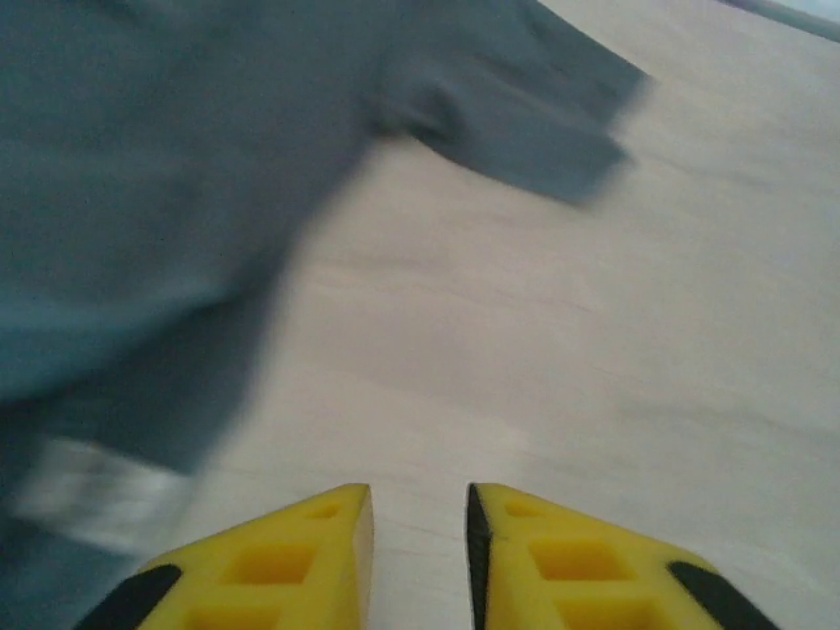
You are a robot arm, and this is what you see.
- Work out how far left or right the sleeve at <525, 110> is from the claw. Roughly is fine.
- 0.07 meters to the right
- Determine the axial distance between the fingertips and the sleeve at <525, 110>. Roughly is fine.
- roughly 0.28 meters
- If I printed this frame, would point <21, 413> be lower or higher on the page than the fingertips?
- higher
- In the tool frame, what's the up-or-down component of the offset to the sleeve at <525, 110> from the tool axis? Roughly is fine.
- 0.05 meters up
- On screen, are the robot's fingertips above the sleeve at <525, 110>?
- no
